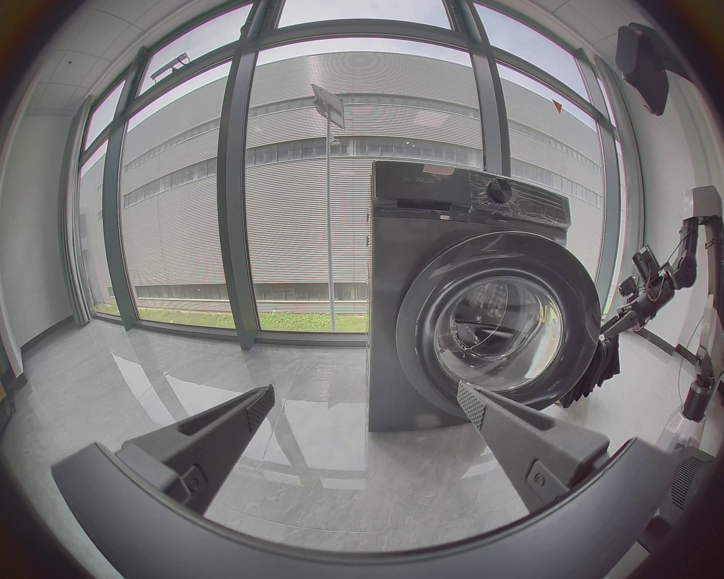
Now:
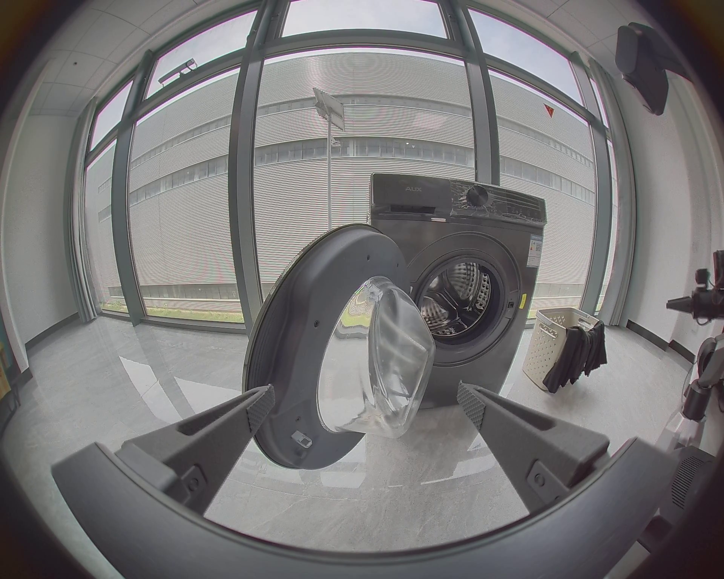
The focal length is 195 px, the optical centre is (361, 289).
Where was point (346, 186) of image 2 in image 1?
[345, 186]
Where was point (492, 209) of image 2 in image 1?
[516, 207]
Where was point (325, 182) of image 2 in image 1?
[324, 182]
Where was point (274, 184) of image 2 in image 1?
[271, 184]
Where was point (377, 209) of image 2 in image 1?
[380, 204]
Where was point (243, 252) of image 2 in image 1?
[234, 255]
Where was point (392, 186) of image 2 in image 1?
[398, 177]
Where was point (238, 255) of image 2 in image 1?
[228, 258]
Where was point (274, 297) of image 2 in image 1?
moved
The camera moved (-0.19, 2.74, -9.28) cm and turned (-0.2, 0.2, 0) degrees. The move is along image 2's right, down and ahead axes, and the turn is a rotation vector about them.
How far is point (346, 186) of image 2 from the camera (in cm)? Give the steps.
Match in image 1: (345, 186)
Lens distortion: too large to triangulate
Depth ~ 105.4 cm
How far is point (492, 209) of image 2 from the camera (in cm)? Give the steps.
Match in image 1: (516, 207)
Lens distortion: too large to triangulate
Depth ~ 46.2 cm
